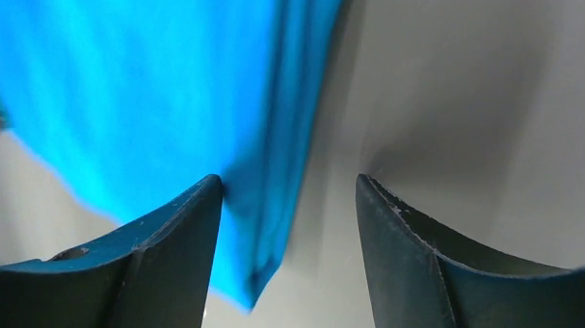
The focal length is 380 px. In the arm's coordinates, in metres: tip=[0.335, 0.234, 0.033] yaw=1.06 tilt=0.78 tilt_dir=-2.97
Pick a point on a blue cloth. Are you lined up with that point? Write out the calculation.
Blue cloth: pixel (161, 26)
Going straight down, the gripper lands at: (300, 174)
Error right in the image ≈ -0.057 m
Error up in the image ≈ 0.059 m
Image right, in the arm's axes = (cos(yaw), sin(yaw)) = (cos(1.06), sin(1.06)) = (0.489, 0.872)
Image up, in the arm's axes = (-sin(yaw), cos(yaw)) = (-0.872, 0.489)
Move = error right × image right + error up × image up = -0.057 × (0.489, 0.872) + 0.059 × (-0.872, 0.489) = (-0.079, -0.021) m
Target = tip + move = (0.335, 0.234) + (-0.079, -0.021) = (0.256, 0.213) m
Length of the move = √((-0.079)² + (-0.021)²) = 0.082 m
Lined up (within 0.02 m)? 0.082 ≥ 0.02, so no
